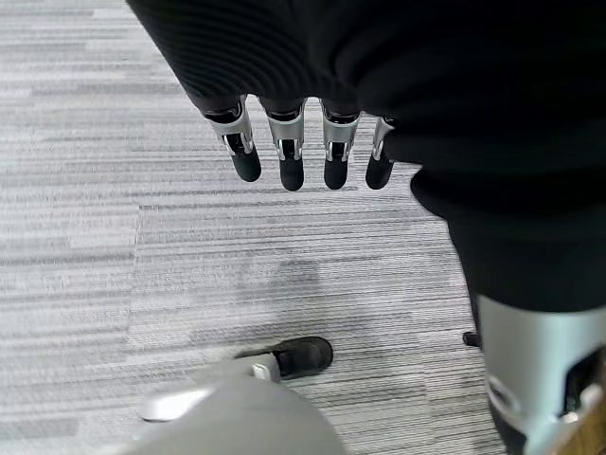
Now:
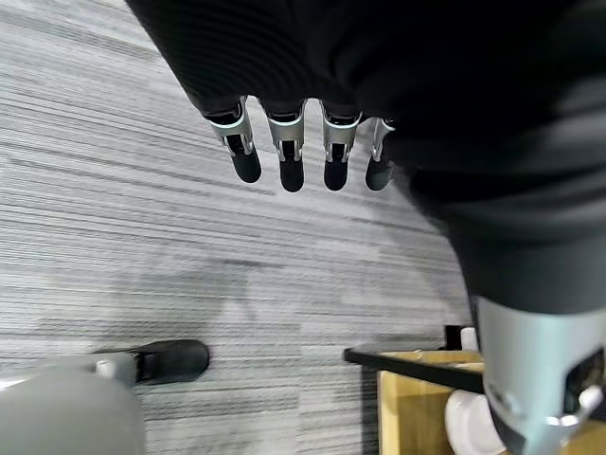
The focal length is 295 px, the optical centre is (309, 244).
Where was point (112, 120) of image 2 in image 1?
[207, 155]
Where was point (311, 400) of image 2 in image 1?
[439, 386]
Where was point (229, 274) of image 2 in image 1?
[332, 272]
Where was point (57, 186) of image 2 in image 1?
[179, 221]
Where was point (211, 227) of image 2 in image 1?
[308, 231]
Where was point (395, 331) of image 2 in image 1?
hidden
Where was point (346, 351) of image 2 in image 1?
[464, 335]
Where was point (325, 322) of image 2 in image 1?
[436, 306]
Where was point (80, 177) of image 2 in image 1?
[195, 210]
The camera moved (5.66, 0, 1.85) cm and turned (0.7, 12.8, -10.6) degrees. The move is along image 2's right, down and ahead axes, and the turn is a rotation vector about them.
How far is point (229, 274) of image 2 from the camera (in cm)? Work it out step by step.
In image 1: (332, 272)
Lens distortion: small
Without the rotation = (332, 272) rotated by (-0.7, -12.8, 10.6) degrees = (260, 274)
Disparity in x = 260 - 229 = 31 px
Pixels from centre = 260 - 309 = -49 px
Depth = (focal length · move right - pixels from centre · move ahead) / disparity = (295 · 5.66 - (-49) · 1.85) / 31 = (1669.7 - (-90.65)) / 31 = 1760.35 / 31 = 56.8 cm
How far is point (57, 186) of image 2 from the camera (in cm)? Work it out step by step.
In image 1: (179, 221)
Lens distortion: small
Without the rotation = (179, 221) rotated by (-0.7, -12.8, 10.6) degrees = (98, 188)
Disparity in x = 98 - 57 = 41 px
Pixels from centre = 98 - 309 = -211 px
Depth = (focal length · move right - pixels from centre · move ahead) / disparity = (295 · 5.66 - (-211) · 1.85) / 41 = (1669.7 - (-390.35)) / 41 = 2060.05 / 41 = 50.2 cm
